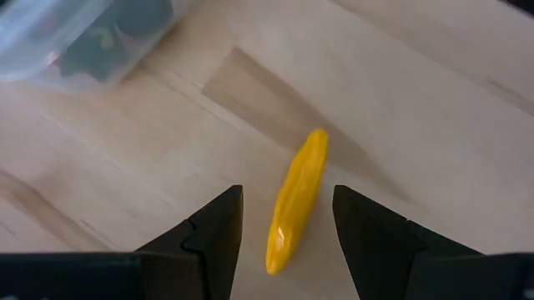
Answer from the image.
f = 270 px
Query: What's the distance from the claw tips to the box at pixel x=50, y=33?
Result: 9.6 cm
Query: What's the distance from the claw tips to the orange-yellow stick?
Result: 0.8 cm
